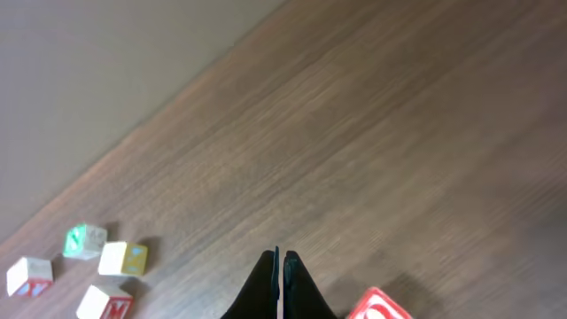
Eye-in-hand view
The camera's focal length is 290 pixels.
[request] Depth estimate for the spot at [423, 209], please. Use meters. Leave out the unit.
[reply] 0.229
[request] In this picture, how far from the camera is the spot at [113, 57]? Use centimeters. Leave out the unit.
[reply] 35.3
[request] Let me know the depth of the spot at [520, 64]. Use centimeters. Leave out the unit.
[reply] 25.0
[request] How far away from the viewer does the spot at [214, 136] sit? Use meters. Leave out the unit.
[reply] 0.354
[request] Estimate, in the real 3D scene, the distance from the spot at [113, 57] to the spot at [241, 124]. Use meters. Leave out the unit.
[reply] 0.181
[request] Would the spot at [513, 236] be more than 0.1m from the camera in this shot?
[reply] yes
